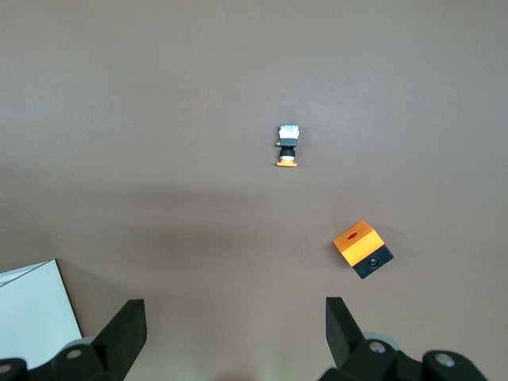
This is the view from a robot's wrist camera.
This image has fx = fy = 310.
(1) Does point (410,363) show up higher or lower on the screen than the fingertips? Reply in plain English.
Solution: Point (410,363) is lower in the image.
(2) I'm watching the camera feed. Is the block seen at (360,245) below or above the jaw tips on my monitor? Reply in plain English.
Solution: The block seen at (360,245) appears above the jaw tips in the photo.
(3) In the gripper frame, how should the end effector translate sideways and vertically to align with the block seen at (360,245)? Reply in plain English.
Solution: The in-plane displacement from the gripper axis to the block seen at (360,245) amounts to 20.0 centimetres to the right and 8.0 centimetres down.
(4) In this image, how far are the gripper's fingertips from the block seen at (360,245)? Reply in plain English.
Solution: The straight-line distance between the gripper tips and the block seen at (360,245) is 42.9 centimetres.
